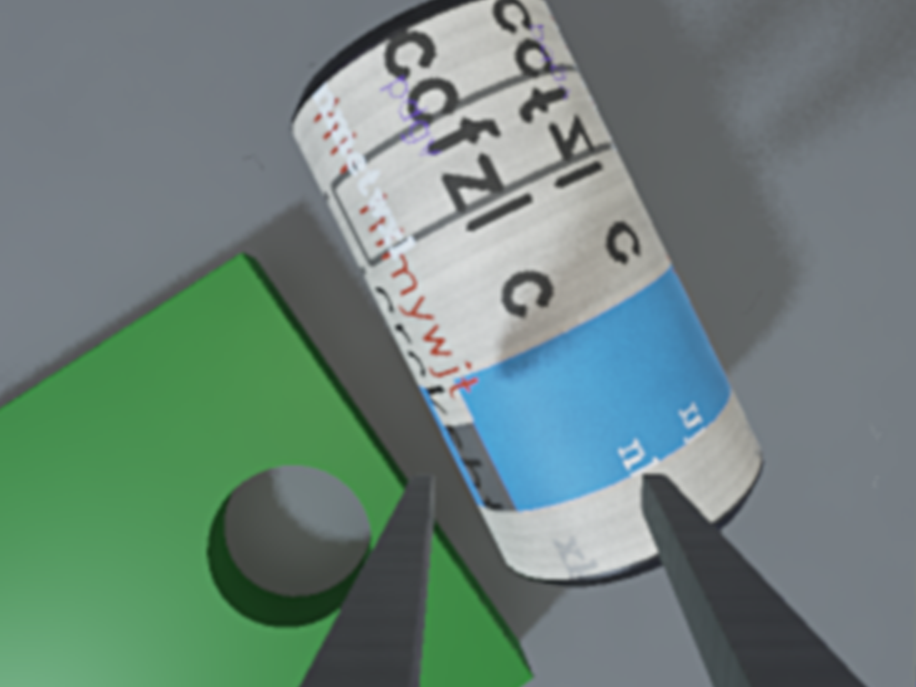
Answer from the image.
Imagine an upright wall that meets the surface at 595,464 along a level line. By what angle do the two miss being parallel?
Approximately 73°.
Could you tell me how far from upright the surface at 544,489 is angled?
Approximately 53°.
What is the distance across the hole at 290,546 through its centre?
Approximately 40 mm.
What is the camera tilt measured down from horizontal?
Approximately 83°.
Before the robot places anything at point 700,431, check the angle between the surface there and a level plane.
Approximately 24°.
